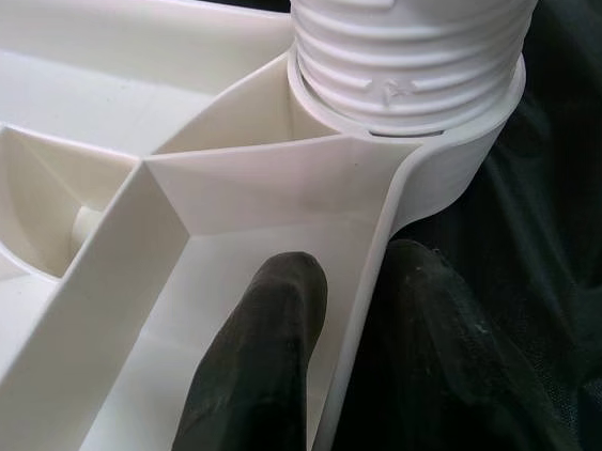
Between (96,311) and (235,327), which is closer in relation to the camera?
(235,327)

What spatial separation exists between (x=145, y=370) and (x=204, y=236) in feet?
0.144

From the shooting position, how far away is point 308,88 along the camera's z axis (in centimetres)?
11.2

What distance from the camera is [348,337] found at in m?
0.070

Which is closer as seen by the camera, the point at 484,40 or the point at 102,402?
the point at 484,40

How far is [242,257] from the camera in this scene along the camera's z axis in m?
0.134

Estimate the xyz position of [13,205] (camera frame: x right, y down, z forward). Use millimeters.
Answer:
(-83, -6, 126)

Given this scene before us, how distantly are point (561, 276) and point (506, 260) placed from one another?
0.044ft

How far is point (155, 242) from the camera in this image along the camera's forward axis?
0.420ft

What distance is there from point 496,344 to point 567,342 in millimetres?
51

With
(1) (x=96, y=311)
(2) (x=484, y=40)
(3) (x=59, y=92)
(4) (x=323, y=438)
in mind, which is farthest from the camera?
(3) (x=59, y=92)

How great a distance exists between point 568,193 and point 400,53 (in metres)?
0.072

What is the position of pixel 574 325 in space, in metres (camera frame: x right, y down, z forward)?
(0.064, 0.024, 0.100)

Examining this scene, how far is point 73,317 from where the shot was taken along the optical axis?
10.3cm

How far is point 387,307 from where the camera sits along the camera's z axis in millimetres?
81

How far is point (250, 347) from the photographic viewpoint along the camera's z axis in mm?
63

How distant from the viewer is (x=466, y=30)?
8.0 cm

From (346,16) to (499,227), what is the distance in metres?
0.070

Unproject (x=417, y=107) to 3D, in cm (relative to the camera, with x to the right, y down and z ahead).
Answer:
(2.4, -2.4, 9.0)

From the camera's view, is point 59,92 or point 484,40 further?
point 59,92

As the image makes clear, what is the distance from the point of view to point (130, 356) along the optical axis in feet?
0.404

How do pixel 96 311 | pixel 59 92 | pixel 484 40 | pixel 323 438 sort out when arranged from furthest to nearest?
pixel 59 92, pixel 96 311, pixel 484 40, pixel 323 438

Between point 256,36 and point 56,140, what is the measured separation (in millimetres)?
71
